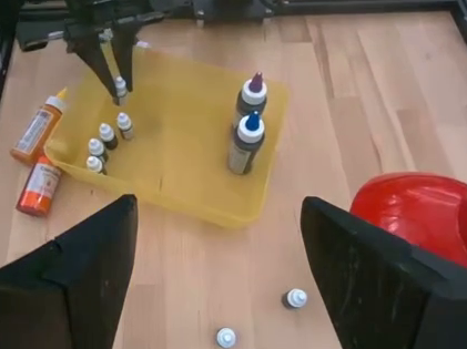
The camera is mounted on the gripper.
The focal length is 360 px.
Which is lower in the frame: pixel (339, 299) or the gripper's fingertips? Pixel (339, 299).
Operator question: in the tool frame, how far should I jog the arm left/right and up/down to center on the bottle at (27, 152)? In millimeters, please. Left by 211mm, down by 95mm.
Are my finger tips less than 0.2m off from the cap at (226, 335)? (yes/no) No.
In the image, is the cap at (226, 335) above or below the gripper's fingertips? Below.
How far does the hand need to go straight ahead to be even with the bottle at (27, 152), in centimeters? 32.5cm.
